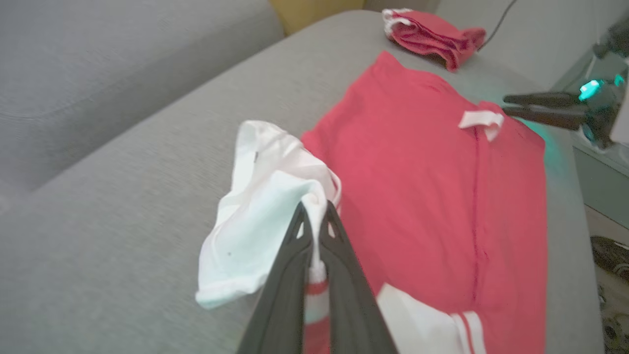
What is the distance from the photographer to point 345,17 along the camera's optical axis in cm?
45.1

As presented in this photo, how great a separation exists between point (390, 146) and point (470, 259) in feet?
0.39

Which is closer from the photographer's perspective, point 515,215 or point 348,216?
point 348,216

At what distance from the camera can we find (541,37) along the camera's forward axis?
0.69m

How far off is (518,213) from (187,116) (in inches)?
13.23

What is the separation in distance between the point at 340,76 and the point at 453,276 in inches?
9.83

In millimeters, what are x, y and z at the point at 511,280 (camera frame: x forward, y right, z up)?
(184, 156, -74)

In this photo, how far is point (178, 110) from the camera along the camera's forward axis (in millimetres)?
245

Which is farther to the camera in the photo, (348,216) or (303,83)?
(303,83)

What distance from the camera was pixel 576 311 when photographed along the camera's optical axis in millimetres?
186

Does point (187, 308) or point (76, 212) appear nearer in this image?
point (187, 308)

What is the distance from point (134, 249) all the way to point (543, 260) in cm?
32.4

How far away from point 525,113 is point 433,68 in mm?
139

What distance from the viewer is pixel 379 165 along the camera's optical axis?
21.9cm

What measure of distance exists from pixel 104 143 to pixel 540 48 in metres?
1.12

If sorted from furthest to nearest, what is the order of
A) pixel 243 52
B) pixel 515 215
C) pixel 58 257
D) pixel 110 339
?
1. pixel 243 52
2. pixel 515 215
3. pixel 58 257
4. pixel 110 339

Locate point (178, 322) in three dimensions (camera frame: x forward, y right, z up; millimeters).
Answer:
(134, -77, -77)

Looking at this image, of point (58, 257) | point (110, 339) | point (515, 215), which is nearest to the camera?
point (110, 339)

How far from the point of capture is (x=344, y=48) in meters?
0.35

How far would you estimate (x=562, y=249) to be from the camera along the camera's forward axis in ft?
0.72

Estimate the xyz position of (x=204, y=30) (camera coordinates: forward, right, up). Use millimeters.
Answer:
(394, -185, 265)

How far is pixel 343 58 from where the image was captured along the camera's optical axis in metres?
0.33

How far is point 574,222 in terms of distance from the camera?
24.2 cm
